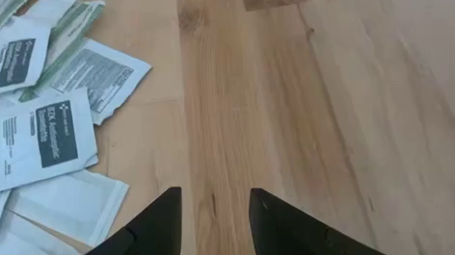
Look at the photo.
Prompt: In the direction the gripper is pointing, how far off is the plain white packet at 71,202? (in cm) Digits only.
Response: 4.1

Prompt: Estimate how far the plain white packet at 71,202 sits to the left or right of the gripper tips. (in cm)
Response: 7.0 to the left

